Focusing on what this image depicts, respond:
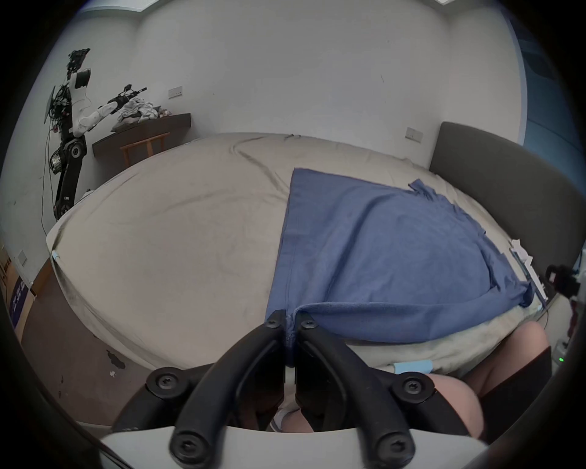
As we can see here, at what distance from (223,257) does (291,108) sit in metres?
1.378

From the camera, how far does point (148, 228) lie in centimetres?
24.6

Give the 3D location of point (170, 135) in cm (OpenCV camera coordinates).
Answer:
(-104.5, -85.6, 107.6)

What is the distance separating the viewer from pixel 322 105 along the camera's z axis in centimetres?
109.6

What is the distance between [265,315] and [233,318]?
0.111 feet

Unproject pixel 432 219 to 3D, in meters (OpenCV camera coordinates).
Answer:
(0.367, -0.043, 0.361)

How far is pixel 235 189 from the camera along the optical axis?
38.3 centimetres

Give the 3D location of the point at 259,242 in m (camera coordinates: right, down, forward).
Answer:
(-0.049, 0.011, 0.251)

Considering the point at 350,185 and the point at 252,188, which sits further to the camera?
the point at 350,185

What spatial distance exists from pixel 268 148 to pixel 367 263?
76.0cm

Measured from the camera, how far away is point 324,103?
1.084m

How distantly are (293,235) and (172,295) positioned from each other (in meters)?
0.187

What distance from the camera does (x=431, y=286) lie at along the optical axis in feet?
0.639

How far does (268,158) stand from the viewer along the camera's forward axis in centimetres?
62.6

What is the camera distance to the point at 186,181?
41.4cm

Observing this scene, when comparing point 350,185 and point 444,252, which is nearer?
point 444,252

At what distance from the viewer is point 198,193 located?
36.0 cm

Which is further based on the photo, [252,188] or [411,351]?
[252,188]

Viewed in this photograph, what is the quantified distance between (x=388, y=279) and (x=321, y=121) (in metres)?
1.372

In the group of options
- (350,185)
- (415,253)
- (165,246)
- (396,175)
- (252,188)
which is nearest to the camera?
(165,246)

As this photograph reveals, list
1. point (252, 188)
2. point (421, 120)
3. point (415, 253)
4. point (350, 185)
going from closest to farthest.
point (415, 253)
point (252, 188)
point (350, 185)
point (421, 120)

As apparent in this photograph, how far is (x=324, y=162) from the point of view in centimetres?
64.7

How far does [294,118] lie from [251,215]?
1.260 m
